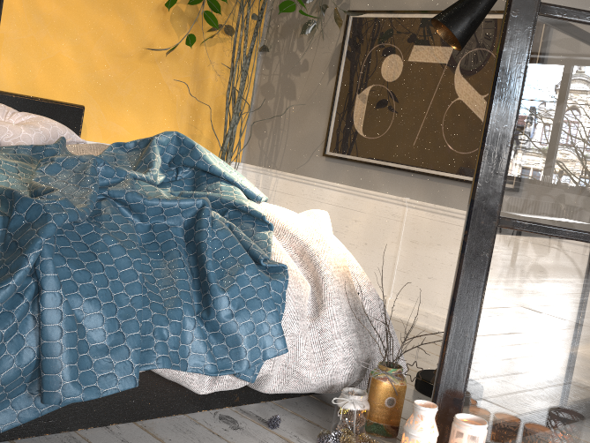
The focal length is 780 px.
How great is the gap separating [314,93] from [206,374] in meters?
2.76

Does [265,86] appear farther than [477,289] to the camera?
Yes

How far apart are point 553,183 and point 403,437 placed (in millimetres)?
756

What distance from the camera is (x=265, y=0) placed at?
4.14 meters

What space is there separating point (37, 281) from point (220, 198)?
78cm

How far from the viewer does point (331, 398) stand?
8.06 ft

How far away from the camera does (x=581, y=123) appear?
1970 millimetres

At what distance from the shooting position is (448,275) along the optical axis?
3708mm

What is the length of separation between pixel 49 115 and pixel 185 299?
227cm

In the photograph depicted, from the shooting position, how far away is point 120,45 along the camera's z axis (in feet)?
13.7

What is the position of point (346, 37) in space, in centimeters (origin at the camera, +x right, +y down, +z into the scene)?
(28, -101, 426)

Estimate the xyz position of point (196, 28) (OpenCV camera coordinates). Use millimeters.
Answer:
(-560, -1096, 4458)

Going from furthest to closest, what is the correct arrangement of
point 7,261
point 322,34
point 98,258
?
1. point 322,34
2. point 98,258
3. point 7,261

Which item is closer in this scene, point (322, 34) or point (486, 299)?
point (486, 299)

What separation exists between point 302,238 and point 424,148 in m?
1.62

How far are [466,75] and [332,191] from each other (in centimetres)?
102

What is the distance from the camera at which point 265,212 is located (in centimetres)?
250

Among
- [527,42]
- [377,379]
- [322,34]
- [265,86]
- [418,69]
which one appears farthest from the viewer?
[265,86]

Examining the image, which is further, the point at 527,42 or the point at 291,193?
the point at 291,193

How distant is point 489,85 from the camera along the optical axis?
11.7ft

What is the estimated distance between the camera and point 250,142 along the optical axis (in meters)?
4.83

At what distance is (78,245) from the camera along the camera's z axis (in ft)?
5.98

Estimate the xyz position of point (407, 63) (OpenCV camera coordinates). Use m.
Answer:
(0.57, -0.80, 3.93)
